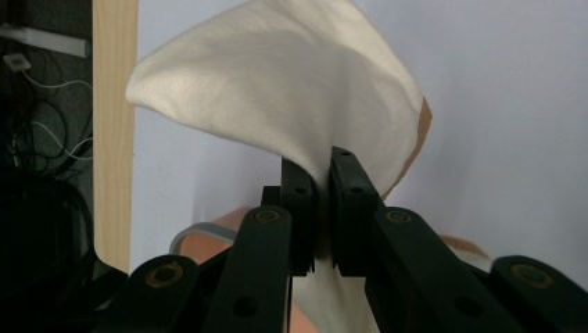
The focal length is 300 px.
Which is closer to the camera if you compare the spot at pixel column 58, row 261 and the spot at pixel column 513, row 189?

The spot at pixel column 513, row 189, it seems.

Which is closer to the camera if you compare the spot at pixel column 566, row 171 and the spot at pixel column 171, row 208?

The spot at pixel column 566, row 171, it seems.

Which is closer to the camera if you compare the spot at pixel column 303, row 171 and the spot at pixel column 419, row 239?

The spot at pixel column 419, row 239, it seems.

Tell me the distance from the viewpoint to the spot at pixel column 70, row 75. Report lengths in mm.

The camera is 1266 millimeters from the spot at pixel column 70, row 75.

